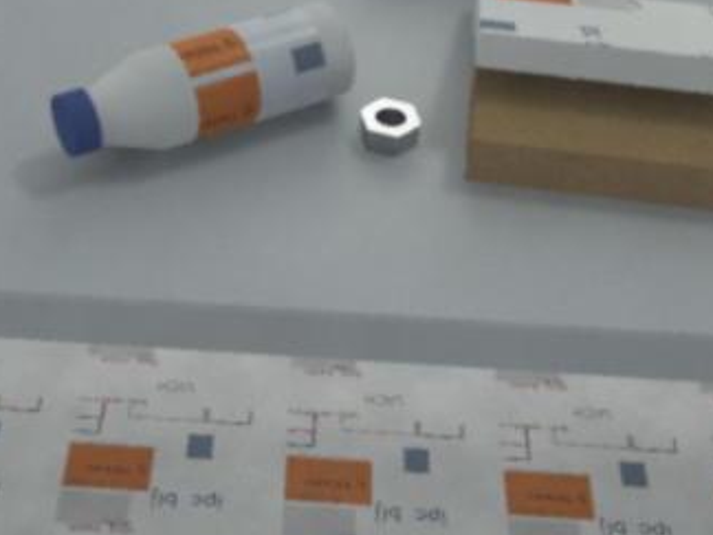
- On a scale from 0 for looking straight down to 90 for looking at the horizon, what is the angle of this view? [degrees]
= 47
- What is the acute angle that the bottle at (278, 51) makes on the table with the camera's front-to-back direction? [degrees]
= 54
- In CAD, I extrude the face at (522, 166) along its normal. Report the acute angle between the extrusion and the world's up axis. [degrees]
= 90
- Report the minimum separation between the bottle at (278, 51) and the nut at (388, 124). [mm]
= 15
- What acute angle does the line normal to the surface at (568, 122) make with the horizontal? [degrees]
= 90
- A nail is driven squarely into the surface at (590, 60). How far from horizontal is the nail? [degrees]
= 20
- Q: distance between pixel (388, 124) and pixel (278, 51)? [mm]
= 69
